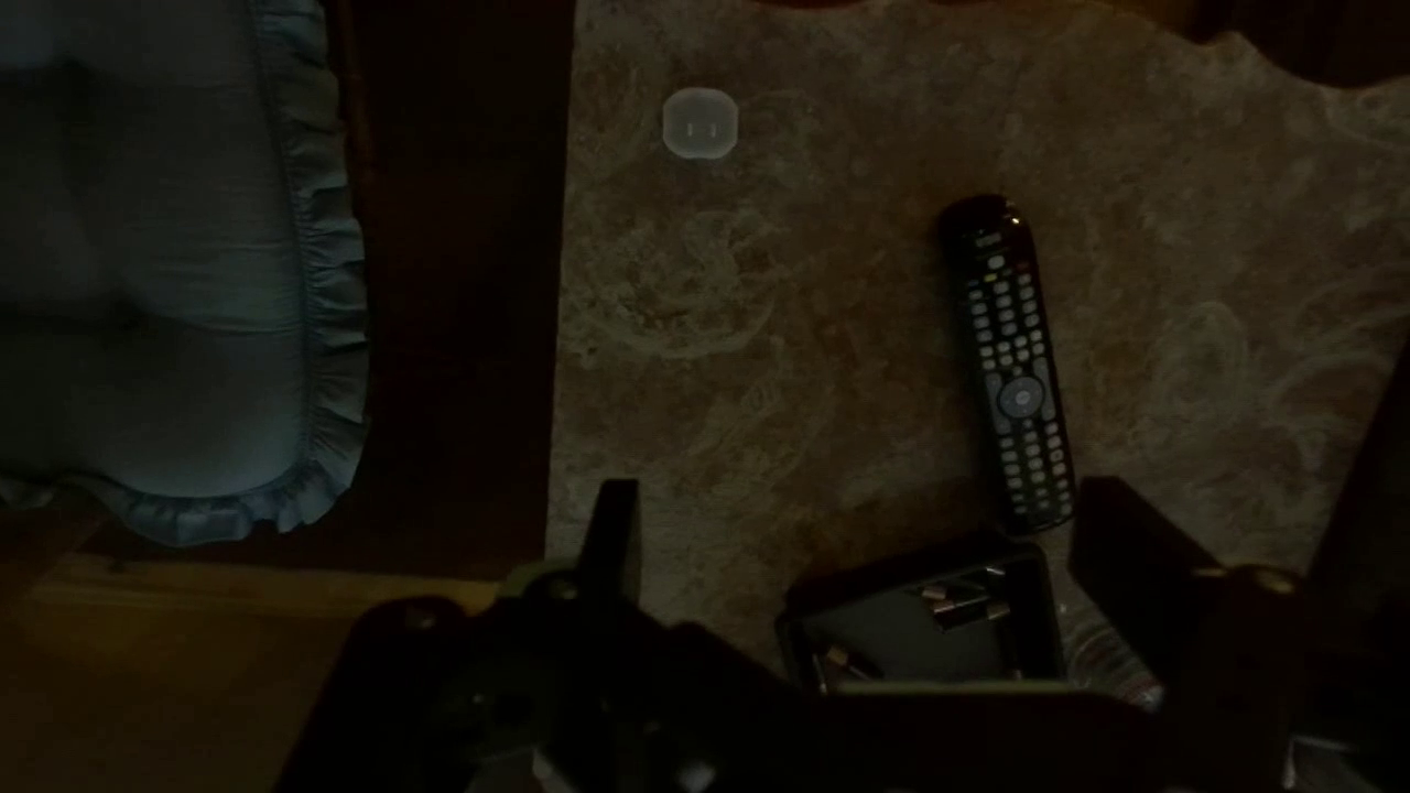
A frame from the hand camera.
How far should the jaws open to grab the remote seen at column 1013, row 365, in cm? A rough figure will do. Maybe 4 cm.
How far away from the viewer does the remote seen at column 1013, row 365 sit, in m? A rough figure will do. 0.45 m from the camera.
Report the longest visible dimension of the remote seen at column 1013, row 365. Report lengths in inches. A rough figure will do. Approximately 8 in.
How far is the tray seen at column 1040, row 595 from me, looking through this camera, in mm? 500 mm from the camera.
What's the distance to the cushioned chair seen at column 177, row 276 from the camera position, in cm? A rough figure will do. Depth: 57 cm.
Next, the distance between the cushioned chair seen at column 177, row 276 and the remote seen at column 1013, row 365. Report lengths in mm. It's about 564 mm.
